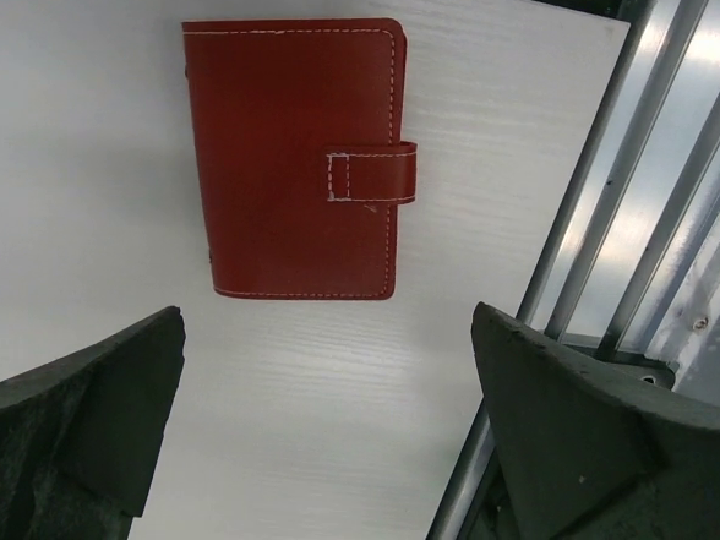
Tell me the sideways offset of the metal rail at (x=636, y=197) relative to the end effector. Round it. right 13 cm
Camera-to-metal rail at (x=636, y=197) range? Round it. ~20 cm
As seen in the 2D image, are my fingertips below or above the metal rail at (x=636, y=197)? below
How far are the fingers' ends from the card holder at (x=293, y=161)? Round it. ~6 cm
